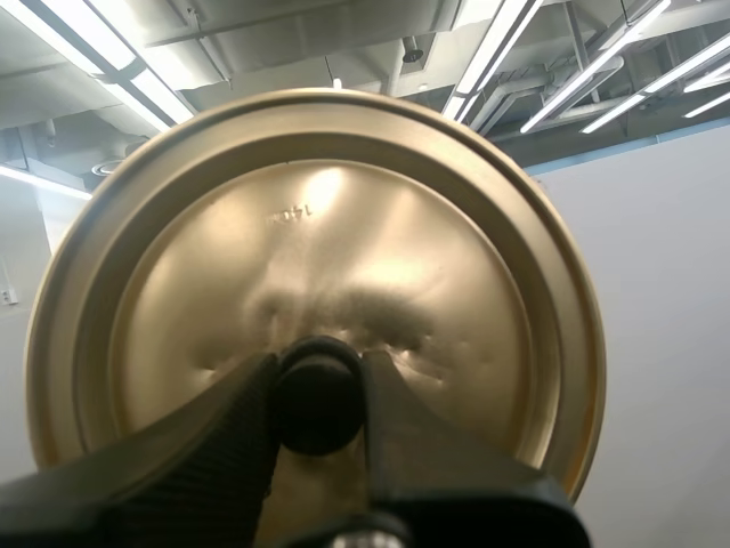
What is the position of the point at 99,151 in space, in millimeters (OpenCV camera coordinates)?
(-1914, -850, 3079)

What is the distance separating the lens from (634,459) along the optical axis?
1.774ft

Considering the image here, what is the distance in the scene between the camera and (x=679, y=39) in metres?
3.77

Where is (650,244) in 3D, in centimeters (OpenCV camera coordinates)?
(34.1, -3.4, 54.0)

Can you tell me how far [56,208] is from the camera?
3286mm

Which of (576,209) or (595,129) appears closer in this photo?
(576,209)

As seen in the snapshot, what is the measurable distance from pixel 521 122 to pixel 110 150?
3851 mm

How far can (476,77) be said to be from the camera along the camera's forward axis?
2811 mm

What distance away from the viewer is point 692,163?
1.776 ft

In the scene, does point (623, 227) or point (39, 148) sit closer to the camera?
point (623, 227)

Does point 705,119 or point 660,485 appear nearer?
point 660,485

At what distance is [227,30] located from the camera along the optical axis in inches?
76.87

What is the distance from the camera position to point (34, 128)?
2812 millimetres

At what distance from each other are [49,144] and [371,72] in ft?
7.54

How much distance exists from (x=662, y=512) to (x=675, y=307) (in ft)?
0.83

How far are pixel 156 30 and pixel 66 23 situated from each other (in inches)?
16.03

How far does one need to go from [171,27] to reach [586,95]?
403.9cm

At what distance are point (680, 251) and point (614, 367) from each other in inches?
6.45

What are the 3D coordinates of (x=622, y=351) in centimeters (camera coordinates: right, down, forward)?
(30.5, 9.6, 53.8)

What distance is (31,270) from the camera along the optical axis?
3.12 meters

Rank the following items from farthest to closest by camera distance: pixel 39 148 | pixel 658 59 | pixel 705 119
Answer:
pixel 705 119, pixel 658 59, pixel 39 148

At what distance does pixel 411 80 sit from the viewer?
365.6cm

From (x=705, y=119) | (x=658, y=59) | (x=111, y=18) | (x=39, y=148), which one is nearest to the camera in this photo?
(x=111, y=18)
